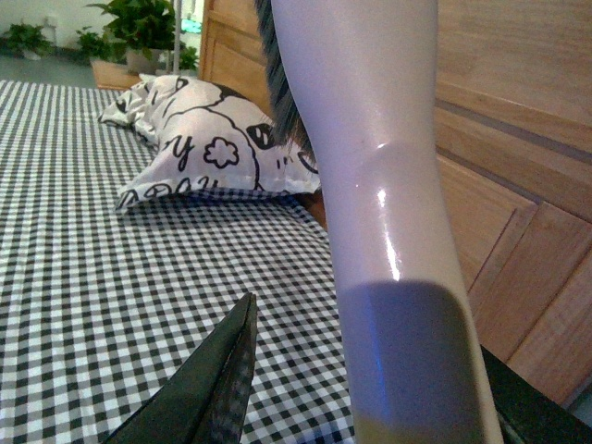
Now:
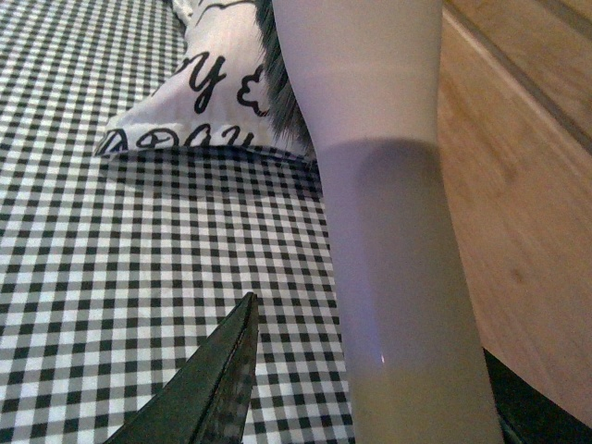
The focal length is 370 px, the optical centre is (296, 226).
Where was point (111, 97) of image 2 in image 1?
[110, 184]
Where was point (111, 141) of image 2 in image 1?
[126, 197]
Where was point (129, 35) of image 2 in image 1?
[108, 151]
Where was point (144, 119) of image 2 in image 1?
[147, 180]
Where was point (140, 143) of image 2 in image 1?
[146, 195]
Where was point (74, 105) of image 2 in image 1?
[86, 191]
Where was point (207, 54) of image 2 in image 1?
[180, 136]
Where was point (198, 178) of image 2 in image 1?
[185, 218]
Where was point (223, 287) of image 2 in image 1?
[222, 267]
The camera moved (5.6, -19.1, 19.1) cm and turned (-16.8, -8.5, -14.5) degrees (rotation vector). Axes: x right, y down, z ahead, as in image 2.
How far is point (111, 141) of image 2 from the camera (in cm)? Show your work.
Same point in image 1: (126, 197)
Lens distortion: small
With the camera's turn undone = (126, 197) rotated by (16.8, 8.5, 14.5) degrees = (204, 50)
Disparity in x = 204 - 111 = 93 px
Pixels from centre = 204 - 296 = -92 px
Depth = (focal length * move right - pixels from centre * move ahead) / disparity = (370 * 5.6 - (-92) * 19.1) / 93 = (2072 - (-1757.2)) / 93 = 3829.2 / 93 = 41.2 cm
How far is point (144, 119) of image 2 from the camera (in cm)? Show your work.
Same point in image 1: (147, 180)
Lens distortion: small
With the camera's turn undone = (147, 180) rotated by (16.8, 8.5, 14.5) degrees = (227, 36)
Disparity in x = 227 - 144 = 83 px
Pixels from centre = 227 - 296 = -69 px
Depth = (focal length * move right - pixels from centre * move ahead) / disparity = (370 * 5.6 - (-69) * 19.1) / 83 = (2072 - (-1317.9)) / 83 = 3389.9 / 83 = 40.8 cm
